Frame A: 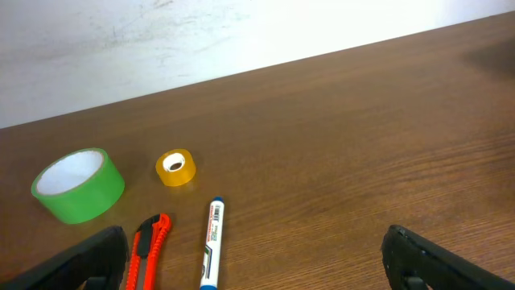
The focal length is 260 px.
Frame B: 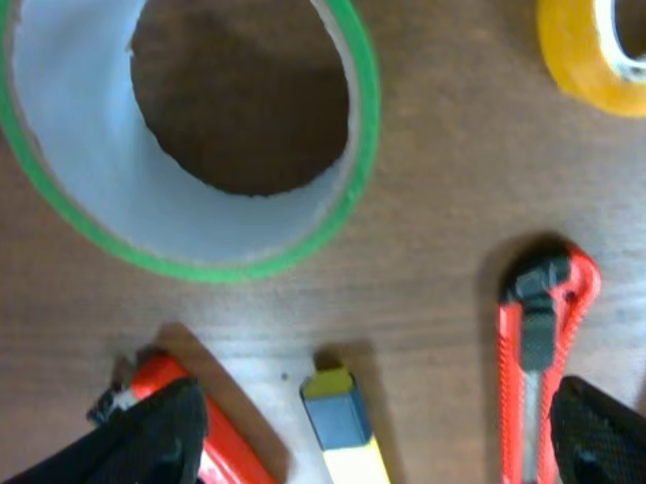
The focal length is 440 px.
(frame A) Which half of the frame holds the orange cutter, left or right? left
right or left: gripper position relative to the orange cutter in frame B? left
